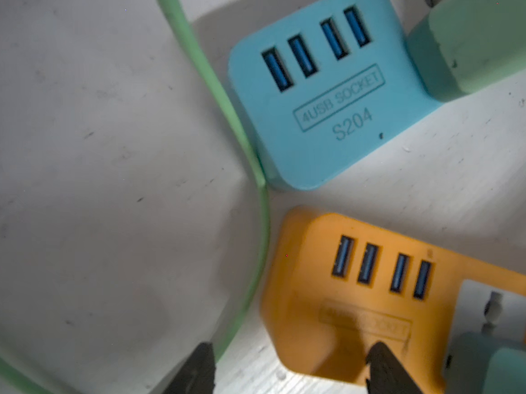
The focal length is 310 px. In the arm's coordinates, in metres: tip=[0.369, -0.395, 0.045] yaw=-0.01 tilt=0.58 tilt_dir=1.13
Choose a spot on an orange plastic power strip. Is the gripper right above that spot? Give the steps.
Orange plastic power strip: pixel (303, 276)
Going straight down, the gripper lands at: (290, 356)
Gap right in the image: about 0.005 m
Gap up in the image: about 0.023 m
Image right, in the arm's axes = (cos(yaw), sin(yaw)) = (cos(-0.01), sin(-0.01)) = (1.000, -0.010)
Image up, in the arm's axes = (-sin(yaw), cos(yaw)) = (0.010, 1.000)
Move = gap right * image right + gap up * image up = 0.005 * (1.000, -0.010) + 0.023 * (0.010, 1.000) = (0.005, 0.023) m
Target = tip + move = (0.369, -0.395) + (0.005, 0.023) = (0.374, -0.372) m
Distance to move = sqrt(0.005^2 + 0.023^2) = 0.024 m
Lined up (within 0.02 m)? 0.024 >= 0.02, so no
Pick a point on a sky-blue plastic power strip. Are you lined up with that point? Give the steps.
Sky-blue plastic power strip: pixel (308, 159)
Going straight down, the gripper lands at: (290, 356)
Gap right in the image: about 0.005 m
Gap up in the image: about 0.058 m
Image right, in the arm's axes = (cos(yaw), sin(yaw)) = (cos(-0.01), sin(-0.01)) = (1.000, -0.010)
Image up, in the arm's axes = (-sin(yaw), cos(yaw)) = (0.010, 1.000)
Move = gap right * image right + gap up * image up = 0.005 * (1.000, -0.010) + 0.058 * (0.010, 1.000) = (0.006, 0.058) m
Target = tip + move = (0.369, -0.395) + (0.006, 0.058) = (0.375, -0.337) m
Distance to move = sqrt(0.006^2 + 0.058^2) = 0.058 m
Lined up (within 0.02 m)? 0.058 >= 0.02, so no
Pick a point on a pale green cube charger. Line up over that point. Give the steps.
Pale green cube charger: pixel (514, 26)
Going straight down, the gripper lands at: (290, 356)
Gap right in the image: about 0.045 m
Gap up in the image: about 0.084 m
Image right, in the arm's axes = (cos(yaw), sin(yaw)) = (cos(-0.01), sin(-0.01)) = (1.000, -0.010)
Image up, in the arm's axes = (-sin(yaw), cos(yaw)) = (0.010, 1.000)
Move = gap right * image right + gap up * image up = 0.045 * (1.000, -0.010) + 0.084 * (0.010, 1.000) = (0.046, 0.084) m
Target = tip + move = (0.369, -0.395) + (0.046, 0.084) = (0.415, -0.311) m
Distance to move = sqrt(0.046^2 + 0.084^2) = 0.096 m
Lined up to begin with (within 0.02 m)? 0.096 >= 0.02, so no
